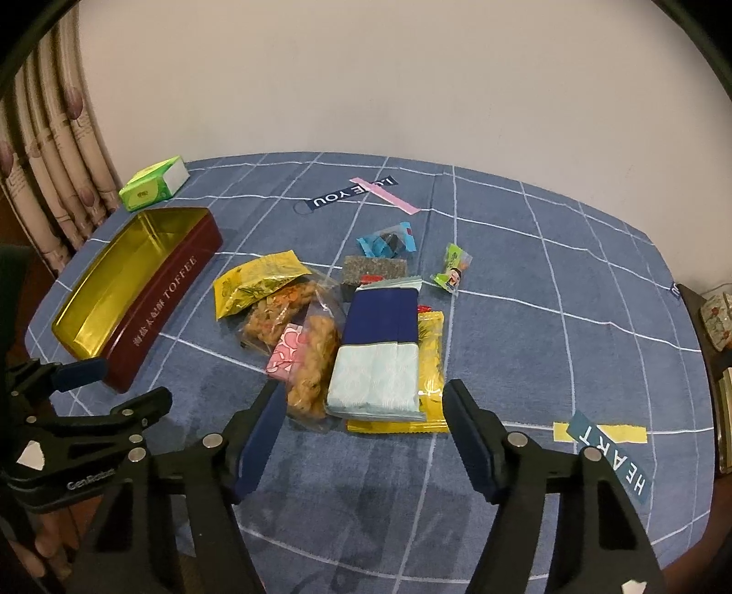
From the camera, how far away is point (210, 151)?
0.515m

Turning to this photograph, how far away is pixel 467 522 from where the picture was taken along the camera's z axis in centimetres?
14.2

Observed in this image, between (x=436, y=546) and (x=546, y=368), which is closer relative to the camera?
(x=436, y=546)

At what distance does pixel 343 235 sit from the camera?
31.8 centimetres

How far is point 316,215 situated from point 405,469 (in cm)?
30.3

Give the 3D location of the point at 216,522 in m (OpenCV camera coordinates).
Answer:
(-0.032, 0.046, 0.042)

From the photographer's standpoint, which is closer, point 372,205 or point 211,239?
point 211,239

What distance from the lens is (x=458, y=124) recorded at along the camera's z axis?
37.6cm

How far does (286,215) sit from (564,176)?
1.555ft

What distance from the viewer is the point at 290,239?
1.041ft

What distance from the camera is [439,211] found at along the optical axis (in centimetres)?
34.2

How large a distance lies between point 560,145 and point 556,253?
0.226 m

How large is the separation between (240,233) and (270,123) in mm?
297

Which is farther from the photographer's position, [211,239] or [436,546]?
[211,239]

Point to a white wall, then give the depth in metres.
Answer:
(366, 83), 0.358 metres

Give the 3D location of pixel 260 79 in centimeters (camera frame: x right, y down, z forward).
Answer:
(-20.0, -43.8, 37.4)

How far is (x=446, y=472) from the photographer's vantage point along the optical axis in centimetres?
16.6

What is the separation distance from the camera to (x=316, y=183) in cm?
39.7
